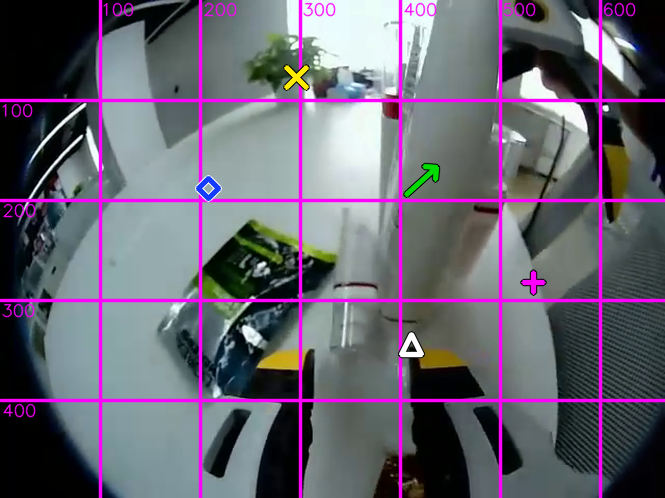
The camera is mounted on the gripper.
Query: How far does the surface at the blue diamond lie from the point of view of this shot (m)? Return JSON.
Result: {"answer_m": 0.297}
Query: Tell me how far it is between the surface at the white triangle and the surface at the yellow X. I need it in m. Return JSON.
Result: {"answer_m": 0.926}
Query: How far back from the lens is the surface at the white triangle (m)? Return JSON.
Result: {"answer_m": 0.134}
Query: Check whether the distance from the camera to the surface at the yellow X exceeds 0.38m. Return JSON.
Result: {"answer": true}
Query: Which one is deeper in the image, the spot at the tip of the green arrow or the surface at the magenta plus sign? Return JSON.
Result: {"answer": "surface at the magenta plus sign"}
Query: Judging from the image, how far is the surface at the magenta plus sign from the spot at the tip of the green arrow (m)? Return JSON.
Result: {"answer_m": 0.189}
